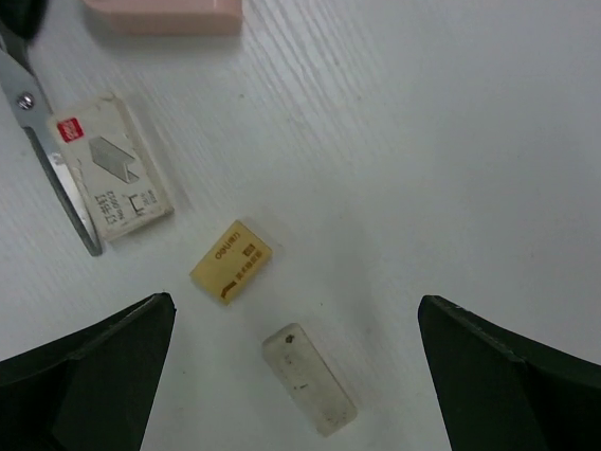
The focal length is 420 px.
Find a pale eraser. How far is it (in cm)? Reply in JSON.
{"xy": [291, 355], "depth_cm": 19.1}
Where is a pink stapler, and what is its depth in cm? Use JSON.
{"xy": [131, 13], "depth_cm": 15.9}
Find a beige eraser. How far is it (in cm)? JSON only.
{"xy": [239, 254], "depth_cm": 18.3}
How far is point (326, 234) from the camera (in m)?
0.197
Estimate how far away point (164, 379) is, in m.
0.198
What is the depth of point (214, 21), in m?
0.169
